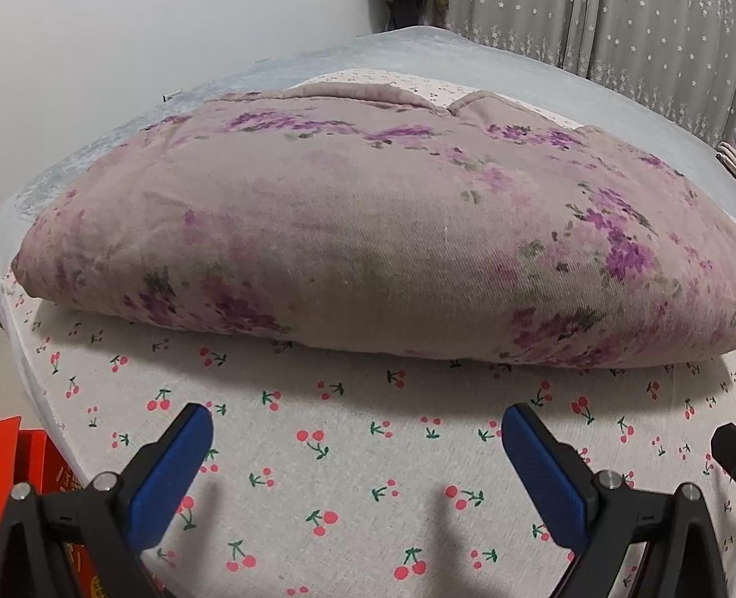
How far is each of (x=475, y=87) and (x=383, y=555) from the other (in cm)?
64.1

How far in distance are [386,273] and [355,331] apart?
1.09 inches

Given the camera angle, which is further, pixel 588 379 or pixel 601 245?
pixel 588 379

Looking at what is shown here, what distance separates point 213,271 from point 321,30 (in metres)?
1.94

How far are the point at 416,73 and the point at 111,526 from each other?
0.71 m

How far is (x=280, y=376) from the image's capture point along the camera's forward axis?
162 mm

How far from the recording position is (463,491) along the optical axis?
0.12 meters

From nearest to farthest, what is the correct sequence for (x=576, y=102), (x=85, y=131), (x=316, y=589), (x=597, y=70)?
(x=316, y=589) < (x=576, y=102) < (x=85, y=131) < (x=597, y=70)

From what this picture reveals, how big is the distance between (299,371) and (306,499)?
0.06 metres

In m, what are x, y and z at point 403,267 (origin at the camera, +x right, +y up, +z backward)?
(0.012, 0.011, -0.116)

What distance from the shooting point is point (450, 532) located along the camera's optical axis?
4.38 inches

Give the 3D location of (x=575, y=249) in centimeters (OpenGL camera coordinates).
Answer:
(7.7, 1.9, -11.1)

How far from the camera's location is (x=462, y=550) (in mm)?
106

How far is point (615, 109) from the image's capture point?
61.3 cm

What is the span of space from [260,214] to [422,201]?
0.196 ft

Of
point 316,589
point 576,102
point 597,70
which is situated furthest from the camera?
point 597,70

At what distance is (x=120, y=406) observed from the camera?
0.475ft

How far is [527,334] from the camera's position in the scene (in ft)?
0.40

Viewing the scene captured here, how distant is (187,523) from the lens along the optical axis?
10.9 centimetres

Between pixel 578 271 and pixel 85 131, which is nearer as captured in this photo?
pixel 578 271

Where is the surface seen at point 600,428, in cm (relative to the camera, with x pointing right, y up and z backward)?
(11.8, -6.3, -13.6)

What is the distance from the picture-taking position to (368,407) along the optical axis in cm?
15.2

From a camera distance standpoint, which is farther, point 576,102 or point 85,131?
point 85,131
